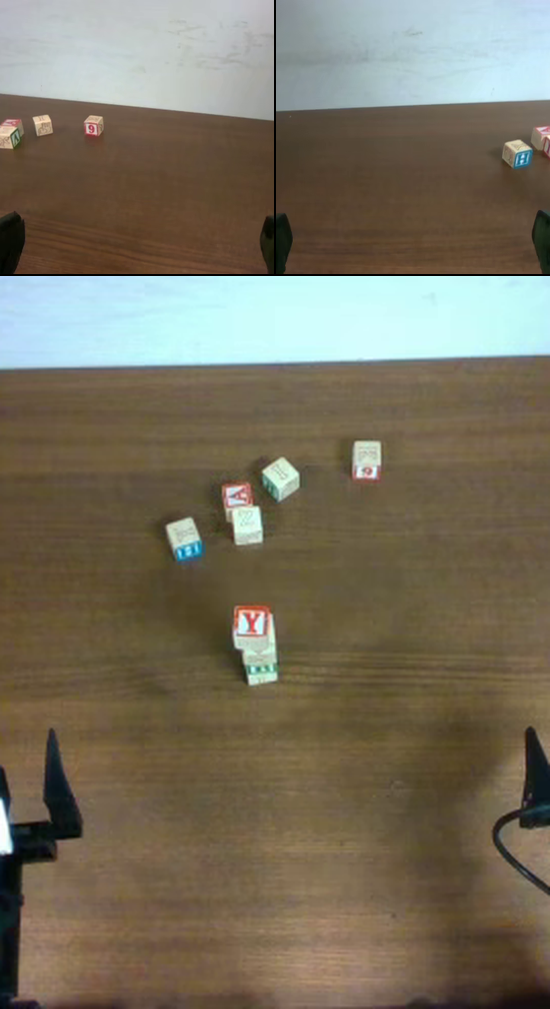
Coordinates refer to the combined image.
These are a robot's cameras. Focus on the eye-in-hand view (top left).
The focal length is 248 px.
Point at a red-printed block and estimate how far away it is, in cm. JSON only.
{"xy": [93, 125], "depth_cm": 48.7}
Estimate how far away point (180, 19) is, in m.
0.522
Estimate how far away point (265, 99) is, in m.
0.580
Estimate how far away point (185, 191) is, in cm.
37.0
